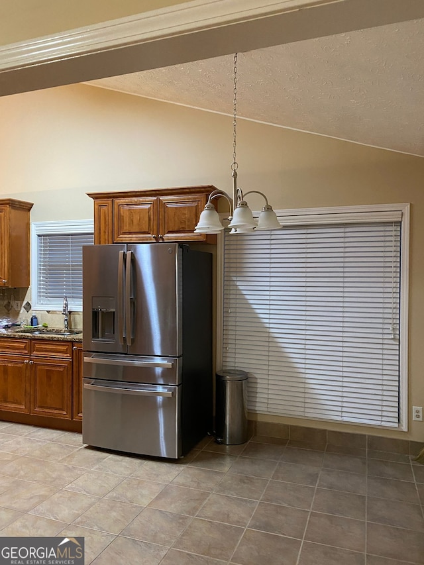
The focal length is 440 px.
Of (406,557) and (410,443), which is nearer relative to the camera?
(406,557)

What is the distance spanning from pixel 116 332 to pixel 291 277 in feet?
5.44

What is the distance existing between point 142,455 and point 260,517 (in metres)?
1.33

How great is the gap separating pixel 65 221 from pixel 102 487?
287cm

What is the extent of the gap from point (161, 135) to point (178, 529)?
3460mm

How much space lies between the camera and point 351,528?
2670 millimetres

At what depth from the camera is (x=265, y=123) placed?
4074 mm

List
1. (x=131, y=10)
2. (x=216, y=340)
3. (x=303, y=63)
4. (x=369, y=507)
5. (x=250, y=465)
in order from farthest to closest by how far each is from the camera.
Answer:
(x=216, y=340) > (x=250, y=465) > (x=369, y=507) > (x=303, y=63) > (x=131, y=10)

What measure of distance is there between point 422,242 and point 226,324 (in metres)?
1.87

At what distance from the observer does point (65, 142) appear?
4.83m

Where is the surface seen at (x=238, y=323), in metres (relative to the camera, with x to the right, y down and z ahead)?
(0.25, 0.40, 4.25)

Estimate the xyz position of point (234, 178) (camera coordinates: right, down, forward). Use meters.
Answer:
(0.15, -0.66, 2.81)

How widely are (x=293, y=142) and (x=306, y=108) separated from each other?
2.41 ft

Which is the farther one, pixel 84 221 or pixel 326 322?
pixel 84 221

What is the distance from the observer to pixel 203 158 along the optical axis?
14.0 feet

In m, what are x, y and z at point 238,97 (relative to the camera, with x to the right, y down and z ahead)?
(0.21, -1.47, 3.50)

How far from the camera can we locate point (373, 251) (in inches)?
150

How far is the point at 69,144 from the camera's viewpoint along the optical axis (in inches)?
189

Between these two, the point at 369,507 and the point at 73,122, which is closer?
the point at 369,507

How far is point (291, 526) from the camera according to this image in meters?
2.69

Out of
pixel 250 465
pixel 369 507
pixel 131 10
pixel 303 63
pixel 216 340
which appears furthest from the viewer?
pixel 216 340

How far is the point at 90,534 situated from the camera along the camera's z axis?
2572 millimetres

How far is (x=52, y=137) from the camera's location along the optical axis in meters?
4.90
